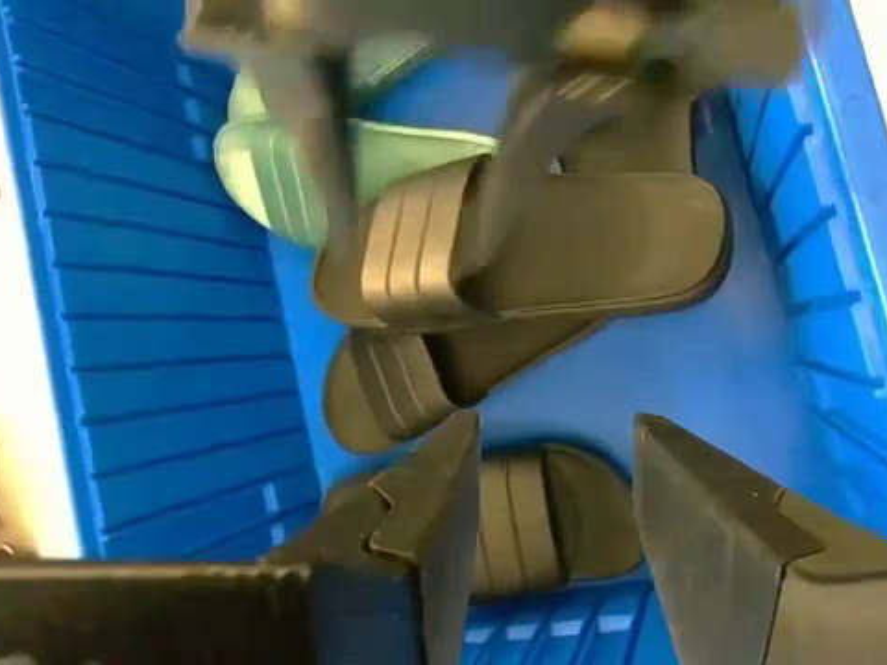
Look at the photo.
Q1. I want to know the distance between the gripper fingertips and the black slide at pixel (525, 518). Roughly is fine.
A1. around 12 inches

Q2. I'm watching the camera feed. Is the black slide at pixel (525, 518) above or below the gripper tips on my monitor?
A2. below

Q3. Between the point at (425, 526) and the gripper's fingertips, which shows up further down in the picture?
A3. the point at (425, 526)

